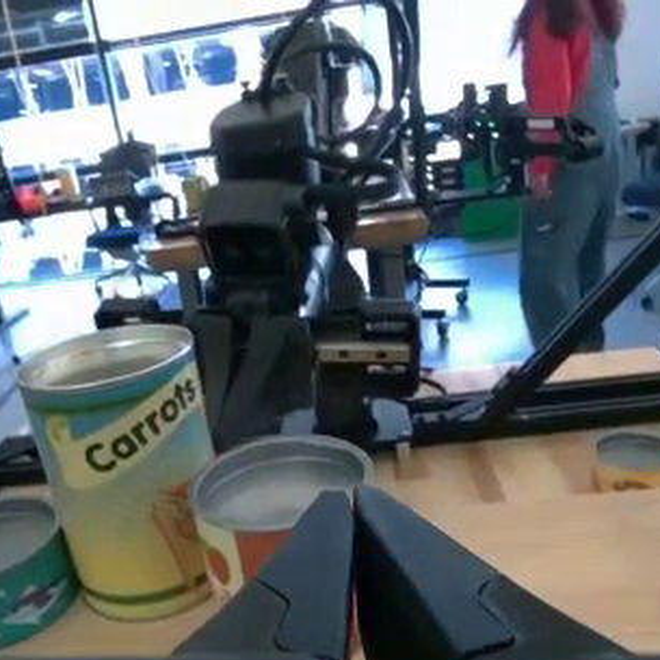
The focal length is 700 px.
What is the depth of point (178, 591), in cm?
24.5
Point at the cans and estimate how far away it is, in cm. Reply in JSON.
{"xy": [126, 477], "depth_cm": 22.7}
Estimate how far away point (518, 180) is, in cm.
195.0
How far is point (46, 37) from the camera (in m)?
4.053
